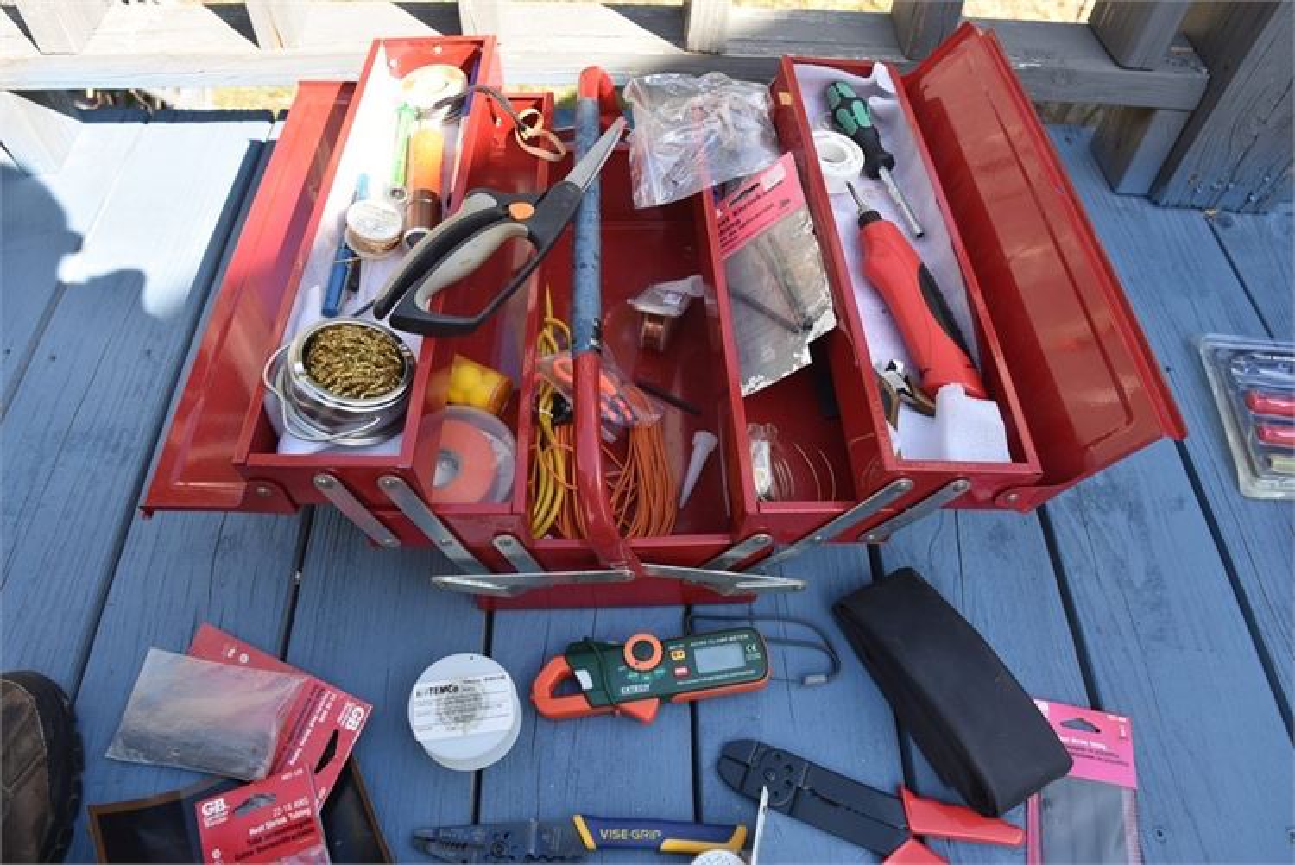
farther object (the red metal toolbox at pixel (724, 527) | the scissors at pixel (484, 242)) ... The red metal toolbox.
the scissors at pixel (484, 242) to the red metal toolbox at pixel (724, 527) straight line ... 28.6 centimetres.
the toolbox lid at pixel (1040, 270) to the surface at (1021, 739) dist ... 33.4 centimetres.
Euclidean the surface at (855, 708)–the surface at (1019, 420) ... 24.6 centimetres.
